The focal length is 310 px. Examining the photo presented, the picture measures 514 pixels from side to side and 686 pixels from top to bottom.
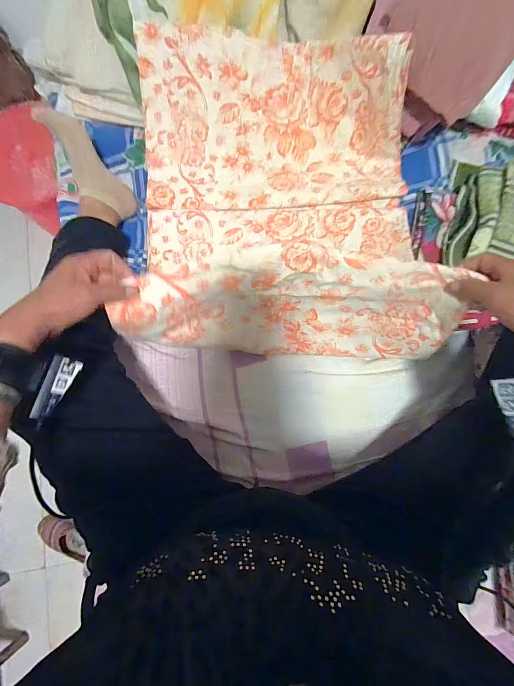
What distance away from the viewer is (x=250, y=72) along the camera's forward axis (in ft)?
1.87

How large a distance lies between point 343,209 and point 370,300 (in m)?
0.26

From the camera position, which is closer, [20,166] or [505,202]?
[505,202]

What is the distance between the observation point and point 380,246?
0.61 metres

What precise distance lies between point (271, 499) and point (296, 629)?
0.640ft

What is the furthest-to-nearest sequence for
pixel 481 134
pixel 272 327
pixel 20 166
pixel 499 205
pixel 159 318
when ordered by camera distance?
pixel 20 166 → pixel 481 134 → pixel 499 205 → pixel 272 327 → pixel 159 318

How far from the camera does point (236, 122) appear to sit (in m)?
0.60

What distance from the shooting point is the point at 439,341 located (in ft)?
1.58

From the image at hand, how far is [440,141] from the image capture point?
2.145 feet

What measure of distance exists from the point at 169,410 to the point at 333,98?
0.64 m

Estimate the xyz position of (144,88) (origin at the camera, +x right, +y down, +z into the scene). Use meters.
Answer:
(-0.201, -0.453, 0.582)

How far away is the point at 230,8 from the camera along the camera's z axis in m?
0.54

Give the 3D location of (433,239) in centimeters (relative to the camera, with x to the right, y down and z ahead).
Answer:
(32.2, -18.7, 59.1)

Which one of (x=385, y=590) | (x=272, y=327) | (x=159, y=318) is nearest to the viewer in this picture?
(x=385, y=590)

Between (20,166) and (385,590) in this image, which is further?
(20,166)

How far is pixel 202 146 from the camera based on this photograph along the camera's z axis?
0.62 meters

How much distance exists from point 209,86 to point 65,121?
0.26m

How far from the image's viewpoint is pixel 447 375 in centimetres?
52.8

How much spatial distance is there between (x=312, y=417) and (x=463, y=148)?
60.4 cm

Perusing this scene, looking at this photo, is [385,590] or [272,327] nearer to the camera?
[385,590]

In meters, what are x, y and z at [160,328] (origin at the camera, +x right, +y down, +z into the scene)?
(-0.129, -0.018, 0.420)

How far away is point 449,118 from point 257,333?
474 millimetres

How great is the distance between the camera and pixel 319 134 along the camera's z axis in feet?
2.12
